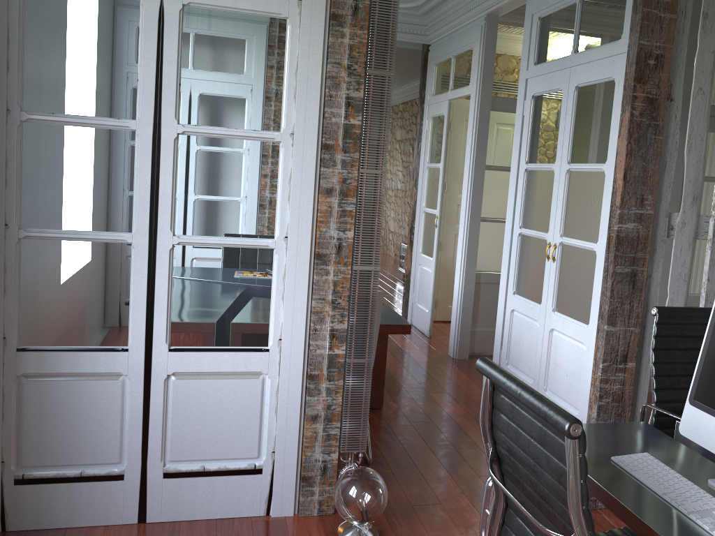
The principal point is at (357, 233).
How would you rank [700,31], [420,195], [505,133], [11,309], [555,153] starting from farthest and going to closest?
[420,195], [505,133], [555,153], [700,31], [11,309]

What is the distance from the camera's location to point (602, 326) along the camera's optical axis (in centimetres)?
280

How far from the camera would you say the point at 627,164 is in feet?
8.87

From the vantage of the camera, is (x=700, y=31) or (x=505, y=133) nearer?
(x=700, y=31)

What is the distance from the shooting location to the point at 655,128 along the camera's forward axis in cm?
272

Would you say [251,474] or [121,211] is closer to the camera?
[121,211]

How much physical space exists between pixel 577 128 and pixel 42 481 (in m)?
3.17

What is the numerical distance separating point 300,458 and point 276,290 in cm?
74

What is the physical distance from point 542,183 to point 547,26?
3.30 ft

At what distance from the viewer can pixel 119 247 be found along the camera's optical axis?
7.83 ft

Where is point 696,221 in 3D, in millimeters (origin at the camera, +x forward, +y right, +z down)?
(2875, 1576, -55)

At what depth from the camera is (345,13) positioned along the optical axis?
8.03 feet

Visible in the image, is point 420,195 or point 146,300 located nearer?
point 146,300

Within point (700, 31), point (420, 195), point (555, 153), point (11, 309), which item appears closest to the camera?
point (11, 309)

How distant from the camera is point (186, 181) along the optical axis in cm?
242

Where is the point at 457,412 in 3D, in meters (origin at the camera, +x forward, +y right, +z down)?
(3.95, 0.64, 1.15)

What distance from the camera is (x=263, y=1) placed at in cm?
239

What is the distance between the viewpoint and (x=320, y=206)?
2509 millimetres

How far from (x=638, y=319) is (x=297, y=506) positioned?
1726 millimetres

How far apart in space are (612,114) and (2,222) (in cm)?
287

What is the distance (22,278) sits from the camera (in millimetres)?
2321

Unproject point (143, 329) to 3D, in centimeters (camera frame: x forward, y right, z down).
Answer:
(243, -84, 38)

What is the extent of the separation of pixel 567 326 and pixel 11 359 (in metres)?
2.79
